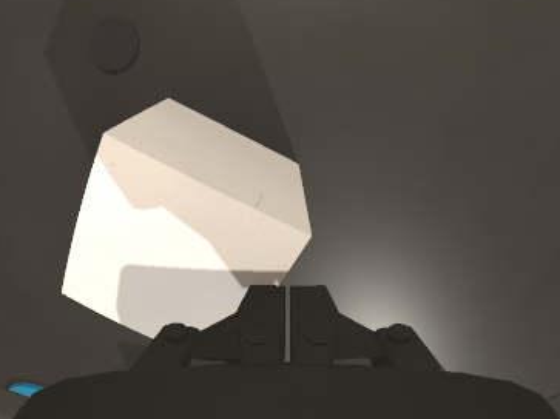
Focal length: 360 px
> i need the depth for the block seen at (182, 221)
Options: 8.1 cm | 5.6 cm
8.1 cm
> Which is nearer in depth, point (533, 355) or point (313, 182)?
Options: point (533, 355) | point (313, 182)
point (313, 182)
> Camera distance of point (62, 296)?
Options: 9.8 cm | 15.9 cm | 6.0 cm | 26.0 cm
15.9 cm
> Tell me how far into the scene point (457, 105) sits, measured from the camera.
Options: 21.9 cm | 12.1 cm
12.1 cm
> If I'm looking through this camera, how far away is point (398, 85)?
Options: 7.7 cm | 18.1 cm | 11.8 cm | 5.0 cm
11.8 cm
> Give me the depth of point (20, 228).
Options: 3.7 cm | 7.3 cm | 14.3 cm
14.3 cm
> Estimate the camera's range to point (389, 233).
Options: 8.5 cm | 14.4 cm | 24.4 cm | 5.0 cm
14.4 cm
